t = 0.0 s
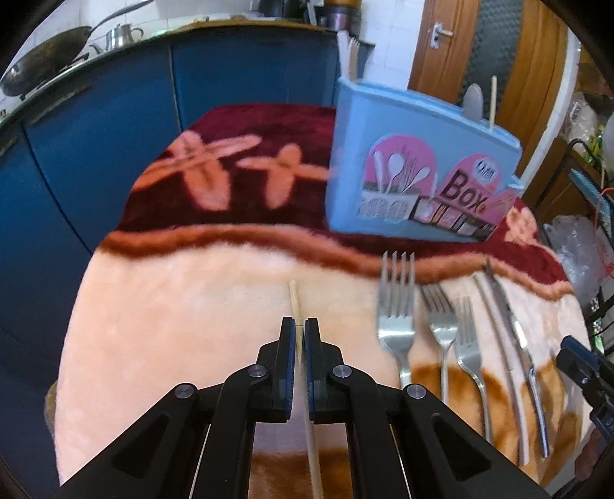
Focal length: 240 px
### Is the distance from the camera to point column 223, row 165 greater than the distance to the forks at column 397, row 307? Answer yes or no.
yes

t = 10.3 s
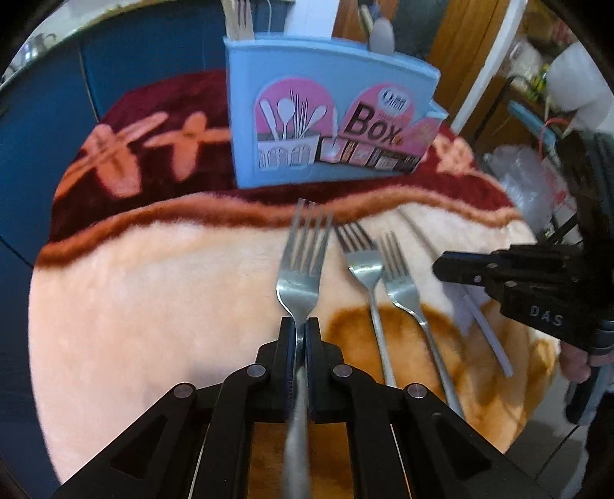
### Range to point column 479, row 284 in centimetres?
12.5cm

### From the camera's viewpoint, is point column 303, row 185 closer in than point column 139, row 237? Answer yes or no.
no

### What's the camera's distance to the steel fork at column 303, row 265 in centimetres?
14.4cm

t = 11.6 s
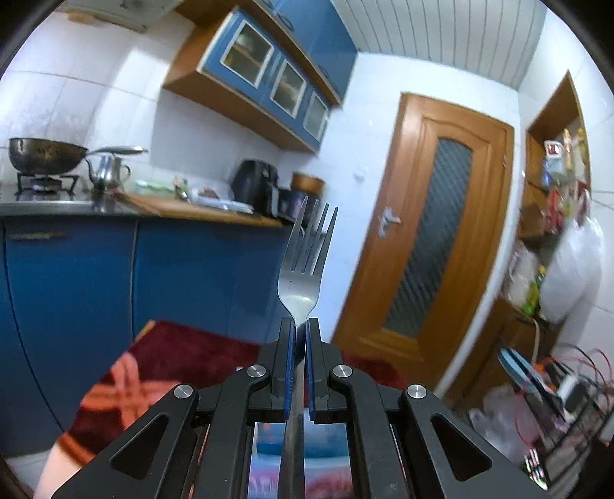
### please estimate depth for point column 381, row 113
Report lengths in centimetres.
134.0cm

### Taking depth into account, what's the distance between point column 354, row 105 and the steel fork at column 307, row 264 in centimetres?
175.1cm

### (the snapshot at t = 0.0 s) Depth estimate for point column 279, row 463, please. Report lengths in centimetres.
8.8cm

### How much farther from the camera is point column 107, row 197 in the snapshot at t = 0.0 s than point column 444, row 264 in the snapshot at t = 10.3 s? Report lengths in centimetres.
26.9cm

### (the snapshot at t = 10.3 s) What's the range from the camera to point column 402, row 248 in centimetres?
16.4cm

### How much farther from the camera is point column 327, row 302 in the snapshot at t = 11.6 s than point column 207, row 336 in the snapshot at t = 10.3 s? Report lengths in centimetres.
151.1cm

